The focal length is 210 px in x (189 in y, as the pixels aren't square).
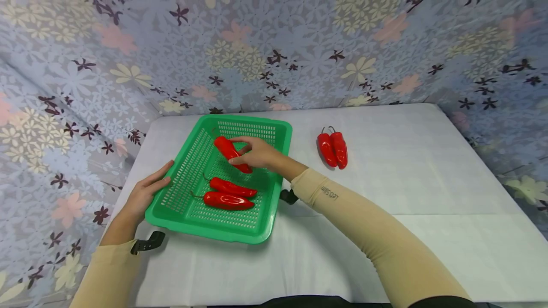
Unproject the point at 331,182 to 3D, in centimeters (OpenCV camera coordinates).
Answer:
(10.9, 5.4, 35.3)

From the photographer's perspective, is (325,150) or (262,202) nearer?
(262,202)

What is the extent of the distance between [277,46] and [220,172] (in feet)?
1.28

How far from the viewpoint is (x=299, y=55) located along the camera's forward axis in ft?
1.67

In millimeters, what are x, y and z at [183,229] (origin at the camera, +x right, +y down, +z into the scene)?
(-164, 164, 403)

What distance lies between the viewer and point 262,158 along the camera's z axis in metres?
0.41

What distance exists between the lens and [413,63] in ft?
1.89

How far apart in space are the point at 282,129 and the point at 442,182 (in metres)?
0.44

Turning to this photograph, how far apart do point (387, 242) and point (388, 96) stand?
58.4 centimetres

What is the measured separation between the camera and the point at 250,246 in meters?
0.47

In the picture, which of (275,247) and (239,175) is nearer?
(275,247)

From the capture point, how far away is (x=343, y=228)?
32.7 centimetres

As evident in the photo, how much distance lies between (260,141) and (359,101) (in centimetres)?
44.6

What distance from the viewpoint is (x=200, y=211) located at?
21.06 inches

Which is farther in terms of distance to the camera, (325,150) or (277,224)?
(325,150)

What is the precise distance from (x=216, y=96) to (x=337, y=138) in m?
0.40

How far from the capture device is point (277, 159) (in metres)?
0.40

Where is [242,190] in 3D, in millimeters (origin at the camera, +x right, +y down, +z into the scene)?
(-65, 102, 519)

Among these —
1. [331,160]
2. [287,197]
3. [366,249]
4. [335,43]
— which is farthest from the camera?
[331,160]

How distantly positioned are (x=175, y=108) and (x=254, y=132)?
0.31 metres

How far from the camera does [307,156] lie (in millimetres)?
618

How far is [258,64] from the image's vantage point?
1.739 feet

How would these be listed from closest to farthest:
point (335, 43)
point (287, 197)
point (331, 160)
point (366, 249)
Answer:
1. point (366, 249)
2. point (287, 197)
3. point (335, 43)
4. point (331, 160)
